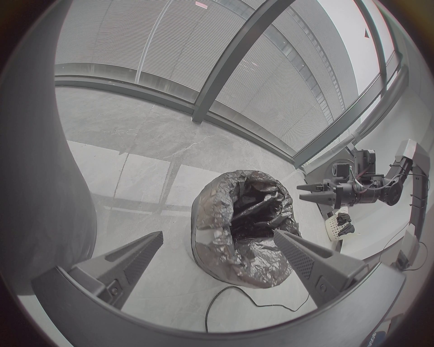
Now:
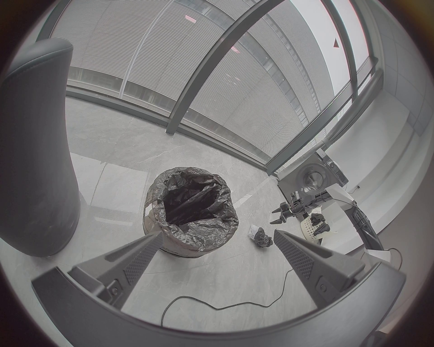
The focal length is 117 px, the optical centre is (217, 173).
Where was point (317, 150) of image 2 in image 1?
[348, 145]
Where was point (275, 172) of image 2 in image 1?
[302, 165]
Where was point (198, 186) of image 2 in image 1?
[255, 194]
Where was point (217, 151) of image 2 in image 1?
[247, 142]
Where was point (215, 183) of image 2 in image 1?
[277, 191]
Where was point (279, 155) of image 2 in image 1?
[307, 148]
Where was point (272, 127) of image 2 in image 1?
[305, 117]
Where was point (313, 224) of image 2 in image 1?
[339, 224]
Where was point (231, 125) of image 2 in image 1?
[263, 114]
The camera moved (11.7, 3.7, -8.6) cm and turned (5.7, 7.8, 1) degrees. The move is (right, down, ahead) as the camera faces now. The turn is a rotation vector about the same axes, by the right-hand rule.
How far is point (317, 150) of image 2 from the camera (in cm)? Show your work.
Same point in image 1: (348, 145)
Lens distortion: too large to triangulate
Depth by eye: about 126.7 cm
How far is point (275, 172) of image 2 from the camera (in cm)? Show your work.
Same point in image 1: (302, 165)
Lens distortion: too large to triangulate
Depth by eye: about 183.5 cm
